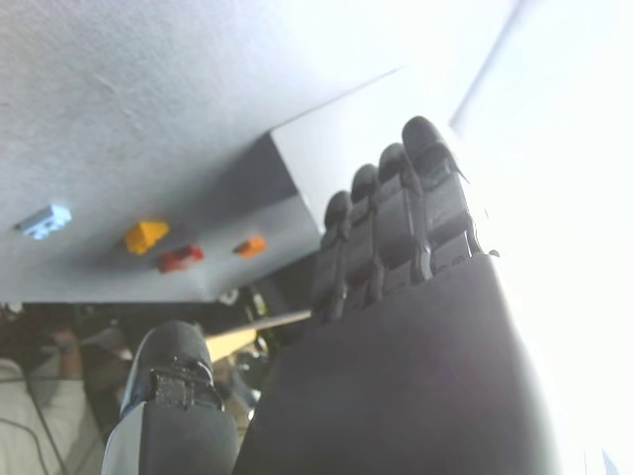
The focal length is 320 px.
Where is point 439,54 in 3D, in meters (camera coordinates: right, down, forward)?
(0.096, -0.188, 0.309)

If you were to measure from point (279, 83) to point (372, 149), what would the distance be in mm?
91

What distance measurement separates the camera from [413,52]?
28.5cm

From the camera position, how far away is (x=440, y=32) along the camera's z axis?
278 mm

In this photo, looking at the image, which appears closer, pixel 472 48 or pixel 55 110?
pixel 55 110

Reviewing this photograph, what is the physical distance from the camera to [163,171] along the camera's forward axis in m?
0.272

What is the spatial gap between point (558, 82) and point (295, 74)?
0.268 m

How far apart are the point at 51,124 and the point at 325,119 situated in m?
0.191

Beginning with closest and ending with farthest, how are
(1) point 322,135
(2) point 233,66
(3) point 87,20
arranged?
(3) point 87,20 → (2) point 233,66 → (1) point 322,135

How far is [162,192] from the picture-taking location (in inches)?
11.83

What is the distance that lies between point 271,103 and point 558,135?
314mm

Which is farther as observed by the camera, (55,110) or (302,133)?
(302,133)

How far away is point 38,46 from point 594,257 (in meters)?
0.549

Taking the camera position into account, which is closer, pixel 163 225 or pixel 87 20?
pixel 87 20

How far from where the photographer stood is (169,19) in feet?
0.528

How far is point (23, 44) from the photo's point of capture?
139 millimetres

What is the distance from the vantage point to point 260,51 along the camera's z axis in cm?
20.6

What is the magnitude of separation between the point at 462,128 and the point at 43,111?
1.511ft

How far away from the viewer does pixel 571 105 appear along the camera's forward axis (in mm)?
327

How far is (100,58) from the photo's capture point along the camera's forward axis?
162 mm

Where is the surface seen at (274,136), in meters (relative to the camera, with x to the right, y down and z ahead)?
(-0.056, -0.102, 0.285)

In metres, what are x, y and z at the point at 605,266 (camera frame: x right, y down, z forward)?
(0.339, 0.018, 0.409)

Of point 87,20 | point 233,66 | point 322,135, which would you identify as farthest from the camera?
point 322,135
